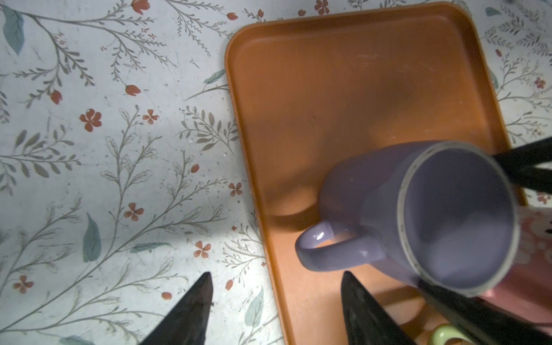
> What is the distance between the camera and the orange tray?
about 185mm
